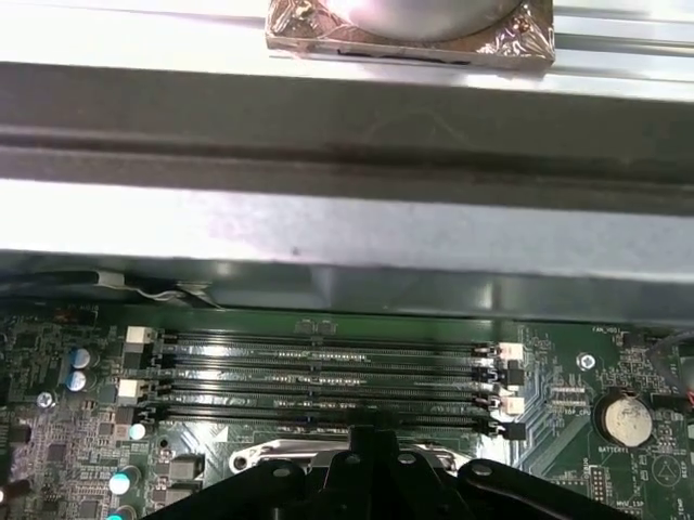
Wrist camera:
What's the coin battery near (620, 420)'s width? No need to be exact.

21 mm

